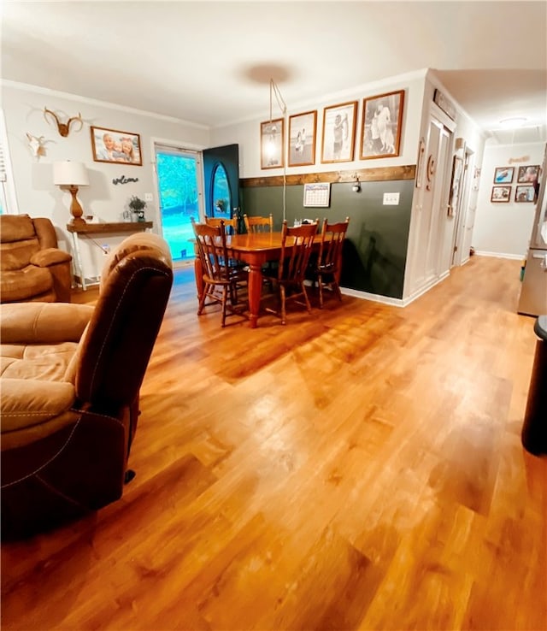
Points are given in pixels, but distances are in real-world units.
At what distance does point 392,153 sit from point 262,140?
2.11 meters

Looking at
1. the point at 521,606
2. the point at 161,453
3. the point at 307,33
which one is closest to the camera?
the point at 521,606

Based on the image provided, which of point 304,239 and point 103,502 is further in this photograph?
point 304,239

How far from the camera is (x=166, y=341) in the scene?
9.02 ft

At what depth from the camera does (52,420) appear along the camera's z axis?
1.01m

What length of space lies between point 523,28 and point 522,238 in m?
5.44

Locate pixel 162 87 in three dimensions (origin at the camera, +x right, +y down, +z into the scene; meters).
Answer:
(-1.29, -2.65, 3.77)

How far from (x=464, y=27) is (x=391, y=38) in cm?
52

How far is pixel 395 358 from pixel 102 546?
6.88 feet

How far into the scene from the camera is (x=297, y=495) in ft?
4.33

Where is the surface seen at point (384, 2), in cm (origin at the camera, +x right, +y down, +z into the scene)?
(73, -206, 214)

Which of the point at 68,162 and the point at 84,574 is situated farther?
the point at 68,162

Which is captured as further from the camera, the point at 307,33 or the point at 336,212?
the point at 336,212

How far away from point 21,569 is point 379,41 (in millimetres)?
3822

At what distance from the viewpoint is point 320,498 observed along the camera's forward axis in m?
1.31

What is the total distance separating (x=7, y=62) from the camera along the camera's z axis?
320cm

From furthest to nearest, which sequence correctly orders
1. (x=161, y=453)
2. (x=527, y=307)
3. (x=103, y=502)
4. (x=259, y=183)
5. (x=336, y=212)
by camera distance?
(x=259, y=183) > (x=336, y=212) > (x=527, y=307) > (x=161, y=453) > (x=103, y=502)

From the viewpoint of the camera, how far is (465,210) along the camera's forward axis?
593 centimetres

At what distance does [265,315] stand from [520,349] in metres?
2.25

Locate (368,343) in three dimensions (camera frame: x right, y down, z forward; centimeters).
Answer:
(81, 24, 275)

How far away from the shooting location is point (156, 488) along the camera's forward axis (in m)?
1.33

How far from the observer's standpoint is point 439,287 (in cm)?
460

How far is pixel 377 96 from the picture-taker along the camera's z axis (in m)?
3.50
